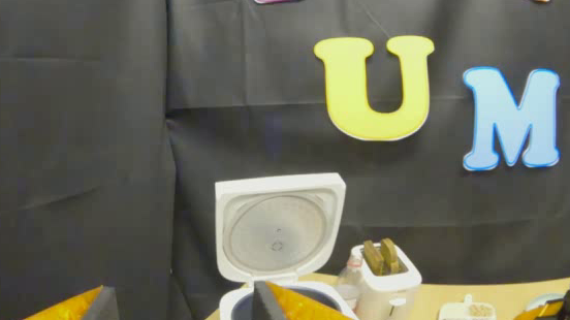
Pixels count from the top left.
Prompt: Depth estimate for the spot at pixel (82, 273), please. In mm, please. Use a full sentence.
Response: From where the picture was taken, the spot at pixel (82, 273) is about 755 mm away.

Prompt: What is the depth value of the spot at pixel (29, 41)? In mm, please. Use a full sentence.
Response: The range from the camera to the spot at pixel (29, 41) is 578 mm.

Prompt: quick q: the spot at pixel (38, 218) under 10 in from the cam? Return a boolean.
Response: false

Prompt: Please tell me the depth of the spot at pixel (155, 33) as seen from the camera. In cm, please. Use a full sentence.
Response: Relative to the camera, the spot at pixel (155, 33) sits at a depth of 105.6 cm.

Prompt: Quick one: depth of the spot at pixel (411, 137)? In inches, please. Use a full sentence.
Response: From the lens, the spot at pixel (411, 137) is about 37.6 in away.

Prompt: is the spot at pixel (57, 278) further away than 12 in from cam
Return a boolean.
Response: true

